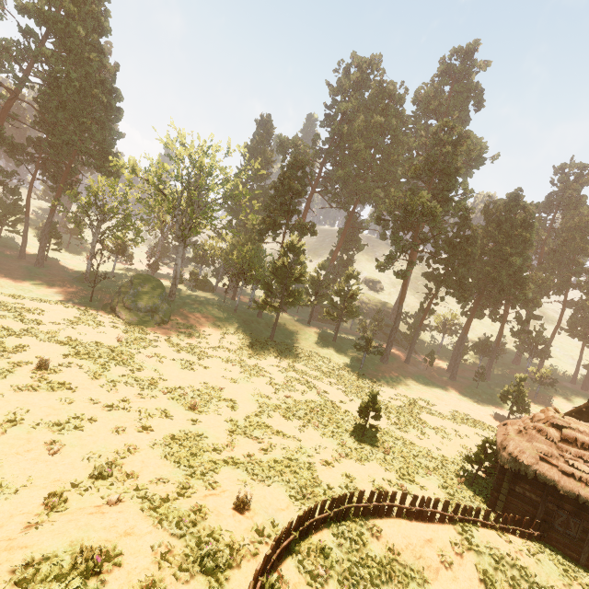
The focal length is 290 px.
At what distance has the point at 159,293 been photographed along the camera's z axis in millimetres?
35938

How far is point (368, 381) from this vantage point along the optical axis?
36344 mm

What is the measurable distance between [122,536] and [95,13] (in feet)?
180

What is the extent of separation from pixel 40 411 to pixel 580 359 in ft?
255

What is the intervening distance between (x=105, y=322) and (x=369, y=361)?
108ft

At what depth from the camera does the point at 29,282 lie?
115 ft

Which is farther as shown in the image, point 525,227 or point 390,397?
point 525,227

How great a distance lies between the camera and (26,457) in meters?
11.1

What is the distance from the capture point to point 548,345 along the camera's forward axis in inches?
2127

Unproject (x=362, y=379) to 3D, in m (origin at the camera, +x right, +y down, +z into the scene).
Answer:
(8.33, 10.49, 36.28)

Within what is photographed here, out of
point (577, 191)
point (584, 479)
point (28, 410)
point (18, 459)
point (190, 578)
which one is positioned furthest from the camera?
point (577, 191)

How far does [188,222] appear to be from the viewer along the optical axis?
37.3m

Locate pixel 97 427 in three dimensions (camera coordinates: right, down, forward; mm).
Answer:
(-9416, 6343, 14047)

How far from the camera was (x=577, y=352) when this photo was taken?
71.2 m

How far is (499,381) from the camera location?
50.8 metres

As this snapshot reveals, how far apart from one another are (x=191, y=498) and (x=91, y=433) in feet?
20.2

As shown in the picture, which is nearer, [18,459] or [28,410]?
[18,459]

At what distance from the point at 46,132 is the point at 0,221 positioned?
1455 cm

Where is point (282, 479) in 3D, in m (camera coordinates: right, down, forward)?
(-0.59, 8.85, 14.05)

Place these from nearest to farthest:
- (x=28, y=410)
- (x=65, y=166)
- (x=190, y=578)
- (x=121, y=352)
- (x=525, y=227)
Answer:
(x=190, y=578) < (x=28, y=410) < (x=121, y=352) < (x=65, y=166) < (x=525, y=227)

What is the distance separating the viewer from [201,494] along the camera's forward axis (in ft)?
37.2

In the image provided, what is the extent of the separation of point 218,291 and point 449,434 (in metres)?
49.4

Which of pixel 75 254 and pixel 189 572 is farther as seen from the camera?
pixel 75 254
